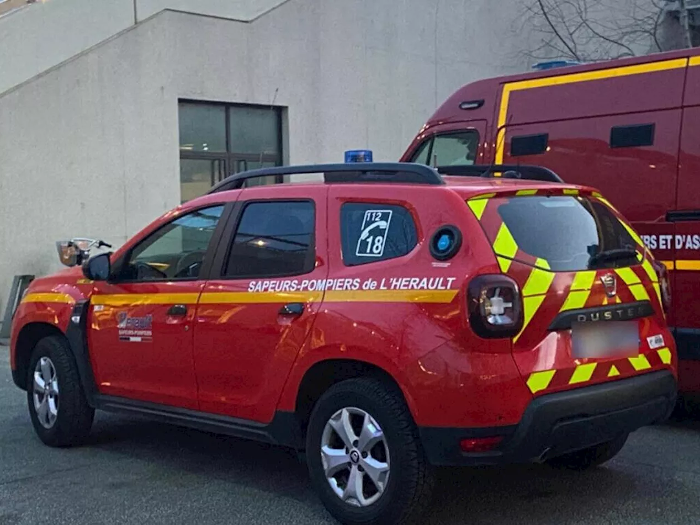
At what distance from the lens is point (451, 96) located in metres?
8.28

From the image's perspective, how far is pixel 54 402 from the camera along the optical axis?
649cm

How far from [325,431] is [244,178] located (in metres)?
1.77

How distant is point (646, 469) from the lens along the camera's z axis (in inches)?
225

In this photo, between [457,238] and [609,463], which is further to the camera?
[609,463]

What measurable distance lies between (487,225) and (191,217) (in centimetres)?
209

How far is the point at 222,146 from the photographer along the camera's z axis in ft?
46.7

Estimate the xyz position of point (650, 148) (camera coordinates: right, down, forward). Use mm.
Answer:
(2090, -791, 6643)

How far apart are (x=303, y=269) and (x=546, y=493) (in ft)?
6.03

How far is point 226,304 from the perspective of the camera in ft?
17.4

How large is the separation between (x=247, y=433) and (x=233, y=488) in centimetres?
47

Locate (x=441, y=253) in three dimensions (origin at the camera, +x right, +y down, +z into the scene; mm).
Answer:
(423, -43, 4422)

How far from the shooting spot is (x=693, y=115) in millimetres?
6452

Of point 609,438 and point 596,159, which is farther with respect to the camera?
point 596,159

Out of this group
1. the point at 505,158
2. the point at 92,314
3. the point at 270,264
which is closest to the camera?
the point at 270,264

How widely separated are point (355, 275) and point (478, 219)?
69 cm

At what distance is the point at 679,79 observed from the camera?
21.5 ft

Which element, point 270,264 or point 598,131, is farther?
point 598,131

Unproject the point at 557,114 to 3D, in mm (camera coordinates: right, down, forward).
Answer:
(1575, -1121, 7241)

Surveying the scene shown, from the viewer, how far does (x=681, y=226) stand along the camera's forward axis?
254 inches

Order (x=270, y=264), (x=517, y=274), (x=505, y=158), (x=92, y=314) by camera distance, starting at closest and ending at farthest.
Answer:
(x=517, y=274) → (x=270, y=264) → (x=92, y=314) → (x=505, y=158)

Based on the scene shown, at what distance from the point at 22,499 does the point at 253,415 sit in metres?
1.42

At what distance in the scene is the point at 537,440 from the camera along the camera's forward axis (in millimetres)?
4289
